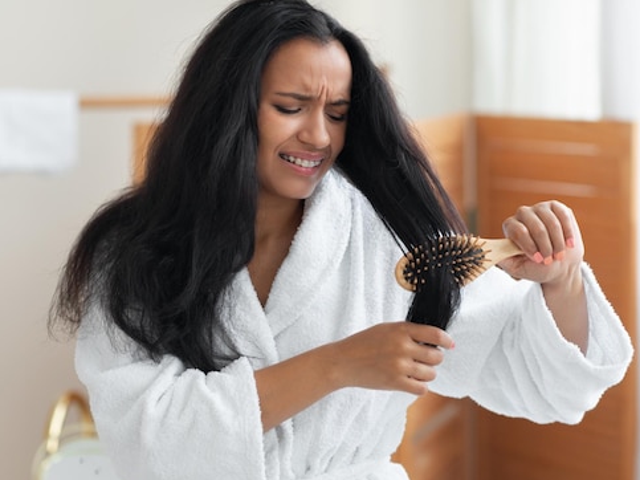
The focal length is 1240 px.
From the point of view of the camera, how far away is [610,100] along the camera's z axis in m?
2.68

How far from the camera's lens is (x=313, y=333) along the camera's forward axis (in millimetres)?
1409

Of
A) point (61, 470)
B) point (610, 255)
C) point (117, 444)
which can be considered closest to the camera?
point (117, 444)

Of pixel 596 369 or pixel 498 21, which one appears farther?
pixel 498 21

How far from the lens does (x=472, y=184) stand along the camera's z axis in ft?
9.36

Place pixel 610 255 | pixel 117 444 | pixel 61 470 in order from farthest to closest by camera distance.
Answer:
1. pixel 610 255
2. pixel 61 470
3. pixel 117 444

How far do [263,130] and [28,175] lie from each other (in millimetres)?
1475

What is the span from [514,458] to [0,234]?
129 cm

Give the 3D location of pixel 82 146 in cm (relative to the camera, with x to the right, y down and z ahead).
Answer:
(-53, -21, 278)

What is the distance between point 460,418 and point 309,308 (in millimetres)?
1576

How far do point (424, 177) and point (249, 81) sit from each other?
0.24 m

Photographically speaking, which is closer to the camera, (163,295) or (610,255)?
(163,295)

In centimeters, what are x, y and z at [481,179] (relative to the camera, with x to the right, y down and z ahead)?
(37, -14, 283)

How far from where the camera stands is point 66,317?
1449 millimetres

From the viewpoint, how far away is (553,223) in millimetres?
1250

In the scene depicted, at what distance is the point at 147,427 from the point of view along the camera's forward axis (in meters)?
1.28

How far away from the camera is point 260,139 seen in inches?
52.6

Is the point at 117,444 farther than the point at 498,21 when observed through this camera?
No

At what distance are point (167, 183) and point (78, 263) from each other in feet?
0.47

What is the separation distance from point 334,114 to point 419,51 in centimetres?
178

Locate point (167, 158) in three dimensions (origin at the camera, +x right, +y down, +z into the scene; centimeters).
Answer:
(-17, -9, 139)

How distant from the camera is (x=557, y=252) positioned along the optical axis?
1.26 metres

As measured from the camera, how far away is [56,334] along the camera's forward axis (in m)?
2.82
